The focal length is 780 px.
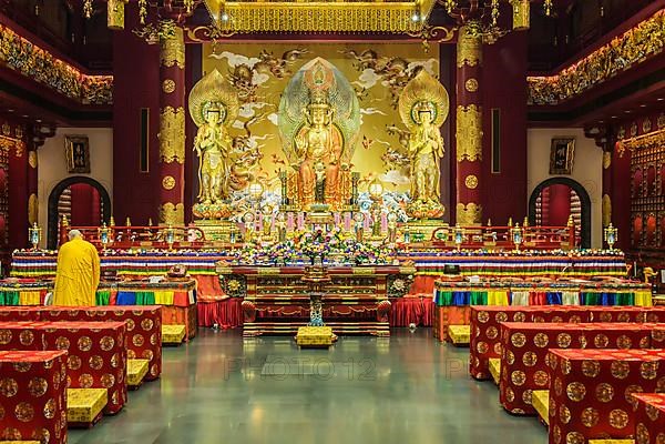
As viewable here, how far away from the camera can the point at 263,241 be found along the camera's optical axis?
9.29 m

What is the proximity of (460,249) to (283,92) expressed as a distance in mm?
5050

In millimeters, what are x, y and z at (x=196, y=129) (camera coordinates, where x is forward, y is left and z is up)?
(13289, 2308, 1573)

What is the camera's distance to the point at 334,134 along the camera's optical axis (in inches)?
484

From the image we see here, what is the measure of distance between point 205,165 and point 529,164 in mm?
5762

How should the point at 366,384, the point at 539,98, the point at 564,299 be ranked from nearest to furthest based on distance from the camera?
the point at 366,384 → the point at 564,299 → the point at 539,98

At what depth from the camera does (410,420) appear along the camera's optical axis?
4332 mm

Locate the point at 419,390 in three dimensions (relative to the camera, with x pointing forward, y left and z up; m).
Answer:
(5.09, -0.57, -1.09)

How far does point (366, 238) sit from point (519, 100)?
4442 mm

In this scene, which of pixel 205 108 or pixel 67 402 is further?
pixel 205 108

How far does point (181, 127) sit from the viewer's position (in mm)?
11859

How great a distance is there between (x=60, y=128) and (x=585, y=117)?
8.93 metres

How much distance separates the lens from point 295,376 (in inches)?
216

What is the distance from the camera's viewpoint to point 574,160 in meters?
13.8

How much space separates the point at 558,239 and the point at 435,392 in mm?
9003

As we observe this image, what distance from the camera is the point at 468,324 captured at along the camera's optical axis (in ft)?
23.7

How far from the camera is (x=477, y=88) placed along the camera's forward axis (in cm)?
1189

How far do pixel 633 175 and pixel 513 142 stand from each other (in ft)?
6.44

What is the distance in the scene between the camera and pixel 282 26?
1169cm

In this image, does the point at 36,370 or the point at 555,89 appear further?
the point at 555,89

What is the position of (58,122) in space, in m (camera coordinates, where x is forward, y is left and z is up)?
(13.10, 4.60, 1.66)

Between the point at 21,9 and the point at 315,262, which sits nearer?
the point at 315,262

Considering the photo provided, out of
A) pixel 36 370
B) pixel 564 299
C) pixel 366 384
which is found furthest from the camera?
pixel 564 299
